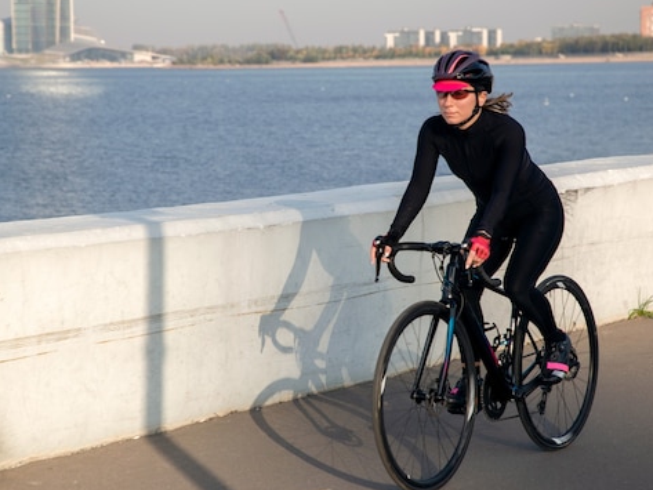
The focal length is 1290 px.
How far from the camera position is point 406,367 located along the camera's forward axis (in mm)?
5553

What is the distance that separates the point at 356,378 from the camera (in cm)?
701

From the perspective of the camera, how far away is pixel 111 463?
5634 mm

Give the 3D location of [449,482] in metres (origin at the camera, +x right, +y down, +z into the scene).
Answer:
(0.52, 1.00, 5.42)

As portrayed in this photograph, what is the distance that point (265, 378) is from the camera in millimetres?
6526

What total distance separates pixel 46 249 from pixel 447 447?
1.94 metres

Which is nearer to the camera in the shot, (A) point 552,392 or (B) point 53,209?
(A) point 552,392

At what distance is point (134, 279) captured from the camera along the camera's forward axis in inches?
232

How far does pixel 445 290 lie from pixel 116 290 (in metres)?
1.55

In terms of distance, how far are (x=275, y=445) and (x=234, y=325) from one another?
2.25 feet

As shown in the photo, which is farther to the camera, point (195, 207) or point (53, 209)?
point (53, 209)

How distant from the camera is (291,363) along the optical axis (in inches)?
261

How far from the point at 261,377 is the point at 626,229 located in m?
3.22

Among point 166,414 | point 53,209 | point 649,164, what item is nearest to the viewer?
point 166,414

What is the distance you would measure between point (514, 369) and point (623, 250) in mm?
3175

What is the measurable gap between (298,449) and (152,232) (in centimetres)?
121

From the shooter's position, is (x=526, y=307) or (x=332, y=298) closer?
(x=526, y=307)

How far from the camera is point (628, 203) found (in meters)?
8.57

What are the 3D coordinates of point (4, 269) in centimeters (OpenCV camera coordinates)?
(-135, 10, 540)

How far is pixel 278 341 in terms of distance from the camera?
6.54 metres

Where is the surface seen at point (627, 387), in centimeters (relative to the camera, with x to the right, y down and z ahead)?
(163, 77, 700)

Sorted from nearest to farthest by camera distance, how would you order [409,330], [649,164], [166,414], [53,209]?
[409,330]
[166,414]
[649,164]
[53,209]

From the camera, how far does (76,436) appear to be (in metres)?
5.75
